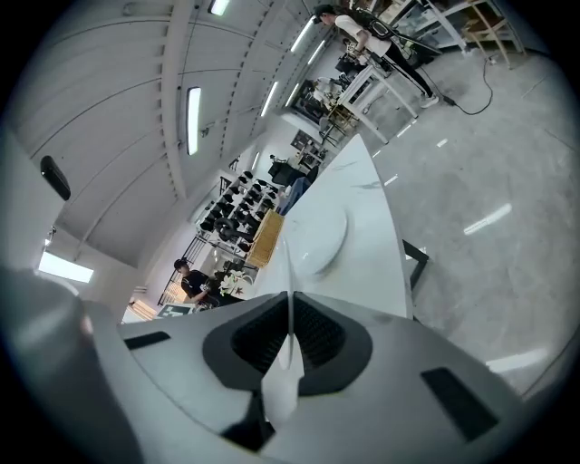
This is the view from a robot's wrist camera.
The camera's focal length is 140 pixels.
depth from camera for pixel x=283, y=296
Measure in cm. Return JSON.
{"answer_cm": 10.1}
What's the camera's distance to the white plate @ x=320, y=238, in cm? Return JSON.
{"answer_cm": 29.4}
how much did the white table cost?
i can't tell its price from the photo.
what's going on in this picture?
a gripper is held over a white table with a round white plate on it, in a big workshop-like room with people working in the background.
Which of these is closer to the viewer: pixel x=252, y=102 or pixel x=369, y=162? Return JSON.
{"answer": "pixel x=369, y=162"}
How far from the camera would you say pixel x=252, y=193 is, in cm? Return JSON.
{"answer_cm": 340.8}
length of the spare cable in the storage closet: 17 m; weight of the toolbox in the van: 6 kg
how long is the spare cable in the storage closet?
it's 17 m long
